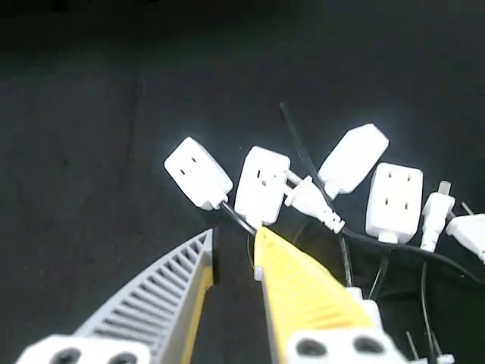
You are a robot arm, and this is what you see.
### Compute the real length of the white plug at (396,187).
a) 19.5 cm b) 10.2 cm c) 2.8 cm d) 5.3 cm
d) 5.3 cm

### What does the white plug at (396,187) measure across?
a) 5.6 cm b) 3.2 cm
b) 3.2 cm

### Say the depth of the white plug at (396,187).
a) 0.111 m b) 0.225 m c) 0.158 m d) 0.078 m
b) 0.225 m

